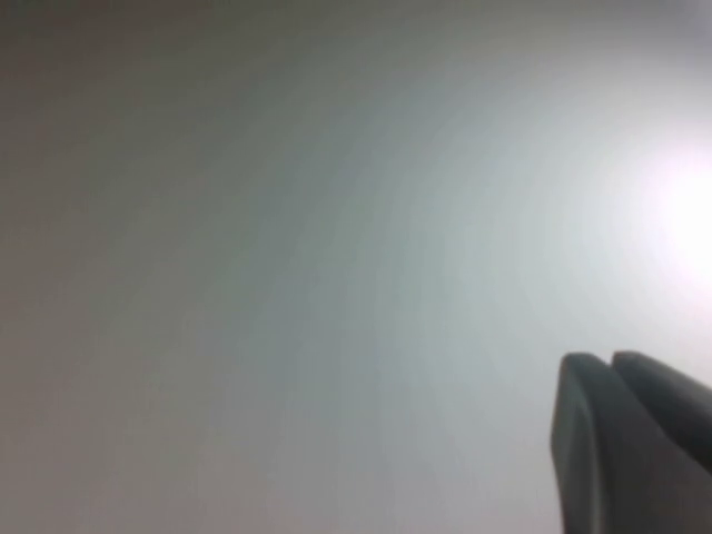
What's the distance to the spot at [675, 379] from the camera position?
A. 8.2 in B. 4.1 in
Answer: B
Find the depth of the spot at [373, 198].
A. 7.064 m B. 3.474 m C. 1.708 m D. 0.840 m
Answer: D
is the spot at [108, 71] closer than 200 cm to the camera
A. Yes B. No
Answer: A
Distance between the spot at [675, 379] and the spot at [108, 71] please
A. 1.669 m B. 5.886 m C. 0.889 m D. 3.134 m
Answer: C
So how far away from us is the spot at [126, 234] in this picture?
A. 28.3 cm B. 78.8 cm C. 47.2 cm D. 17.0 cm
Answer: B
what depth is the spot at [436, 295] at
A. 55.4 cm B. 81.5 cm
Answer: B
